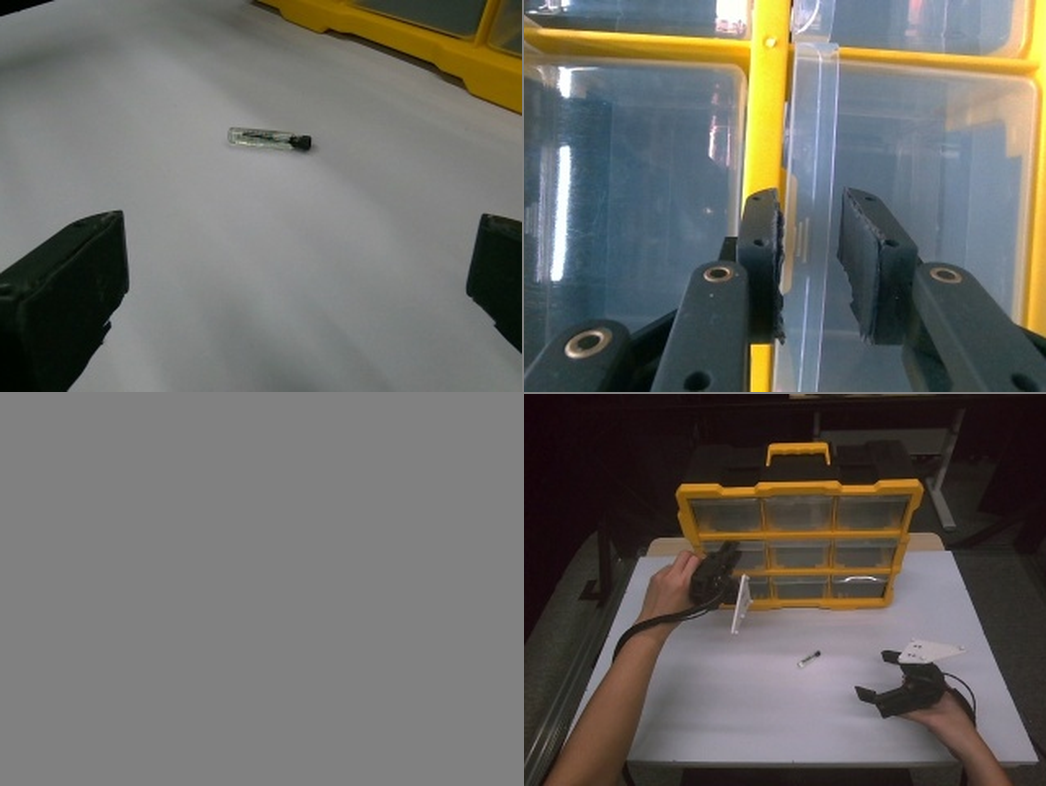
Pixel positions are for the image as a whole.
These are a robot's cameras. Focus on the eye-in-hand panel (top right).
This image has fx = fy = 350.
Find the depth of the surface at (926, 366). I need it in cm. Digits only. 7.1
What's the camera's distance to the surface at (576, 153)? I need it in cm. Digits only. 10.4
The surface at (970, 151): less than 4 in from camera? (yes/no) no
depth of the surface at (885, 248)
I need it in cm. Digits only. 7.7
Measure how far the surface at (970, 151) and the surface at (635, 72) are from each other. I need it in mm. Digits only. 111
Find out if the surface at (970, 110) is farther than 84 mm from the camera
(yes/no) yes
